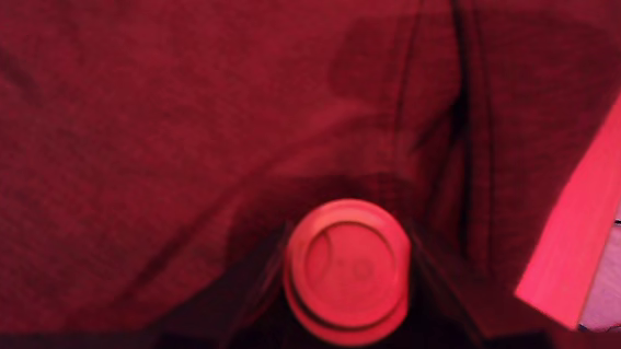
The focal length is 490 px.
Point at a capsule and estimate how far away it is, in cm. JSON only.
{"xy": [348, 271], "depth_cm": 10.9}
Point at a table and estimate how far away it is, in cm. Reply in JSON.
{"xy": [194, 58], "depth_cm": 16.4}
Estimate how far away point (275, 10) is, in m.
0.18
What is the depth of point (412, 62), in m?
0.17
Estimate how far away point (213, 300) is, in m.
0.09
